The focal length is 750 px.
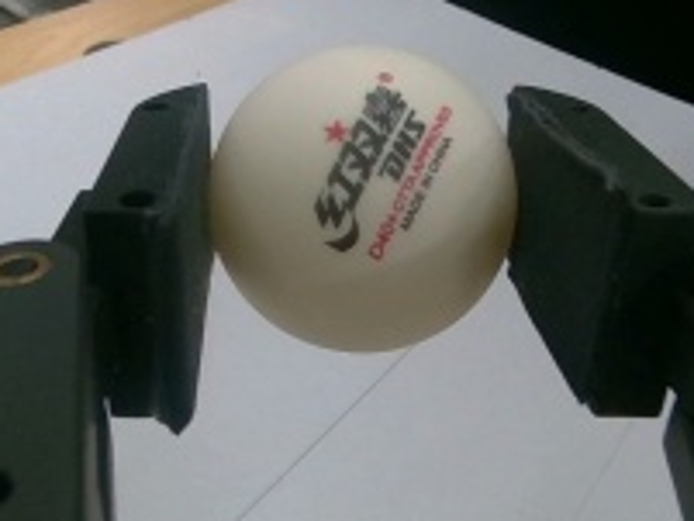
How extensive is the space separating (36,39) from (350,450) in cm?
41.1

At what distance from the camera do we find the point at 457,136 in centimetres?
10.4

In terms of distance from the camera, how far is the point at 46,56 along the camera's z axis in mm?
520

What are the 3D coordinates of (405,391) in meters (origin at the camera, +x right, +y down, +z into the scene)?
(0.024, 0.055, 0.323)

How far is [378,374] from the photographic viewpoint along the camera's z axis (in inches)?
12.87

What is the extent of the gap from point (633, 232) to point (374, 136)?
1.41 inches

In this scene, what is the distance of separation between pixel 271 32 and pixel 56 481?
1.736ft

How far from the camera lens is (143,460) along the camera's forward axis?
27.9 centimetres

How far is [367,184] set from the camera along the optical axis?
0.099 metres

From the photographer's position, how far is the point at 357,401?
0.315m

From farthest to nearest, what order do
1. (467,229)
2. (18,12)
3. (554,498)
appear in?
(18,12), (554,498), (467,229)

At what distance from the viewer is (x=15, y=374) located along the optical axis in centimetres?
6.2

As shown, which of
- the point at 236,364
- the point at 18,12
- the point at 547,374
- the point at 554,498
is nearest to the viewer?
the point at 554,498

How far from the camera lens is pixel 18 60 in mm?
513

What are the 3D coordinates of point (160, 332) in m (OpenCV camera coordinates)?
(-0.021, 0.008, 0.084)

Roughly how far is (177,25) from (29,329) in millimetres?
511

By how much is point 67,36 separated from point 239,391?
36.6cm

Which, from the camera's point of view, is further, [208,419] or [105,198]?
[208,419]

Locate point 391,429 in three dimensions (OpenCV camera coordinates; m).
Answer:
(0.018, 0.068, 0.307)

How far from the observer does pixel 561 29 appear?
1.289m

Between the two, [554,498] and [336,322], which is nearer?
[336,322]

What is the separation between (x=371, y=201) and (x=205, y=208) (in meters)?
0.024
